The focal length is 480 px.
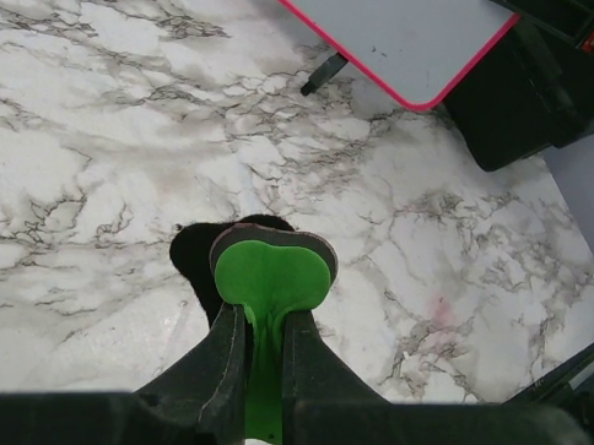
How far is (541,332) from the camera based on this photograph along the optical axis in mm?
527

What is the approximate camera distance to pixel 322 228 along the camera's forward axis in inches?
15.30

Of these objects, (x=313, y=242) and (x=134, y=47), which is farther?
(x=134, y=47)

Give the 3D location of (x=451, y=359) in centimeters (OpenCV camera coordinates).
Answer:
(13.5, 12.0, 41.4)

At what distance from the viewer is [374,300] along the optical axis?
389mm

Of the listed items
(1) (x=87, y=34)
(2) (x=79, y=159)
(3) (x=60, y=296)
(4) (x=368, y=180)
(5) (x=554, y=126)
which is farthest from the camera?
(5) (x=554, y=126)

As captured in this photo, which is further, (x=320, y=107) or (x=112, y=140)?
(x=320, y=107)

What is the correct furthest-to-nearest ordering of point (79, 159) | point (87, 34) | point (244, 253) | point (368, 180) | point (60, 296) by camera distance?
point (368, 180), point (87, 34), point (79, 159), point (60, 296), point (244, 253)

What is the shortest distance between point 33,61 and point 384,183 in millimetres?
307

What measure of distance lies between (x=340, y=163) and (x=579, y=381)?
0.374 meters

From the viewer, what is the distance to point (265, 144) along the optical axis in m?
0.393

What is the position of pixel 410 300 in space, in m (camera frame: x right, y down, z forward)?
(0.099, 0.069, 0.416)

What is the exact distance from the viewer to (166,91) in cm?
35.4

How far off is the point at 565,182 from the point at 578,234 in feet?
0.320

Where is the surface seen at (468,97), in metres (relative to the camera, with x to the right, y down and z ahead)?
(0.209, -0.152, 0.596)

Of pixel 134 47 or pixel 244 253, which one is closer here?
pixel 244 253

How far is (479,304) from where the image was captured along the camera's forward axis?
0.476m

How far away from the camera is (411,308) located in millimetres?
412

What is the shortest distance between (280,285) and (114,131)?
23.0cm

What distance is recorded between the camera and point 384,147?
0.497 metres

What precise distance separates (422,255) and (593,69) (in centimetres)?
27.0

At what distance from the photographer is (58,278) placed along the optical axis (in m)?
0.251

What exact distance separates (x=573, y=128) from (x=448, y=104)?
0.502ft
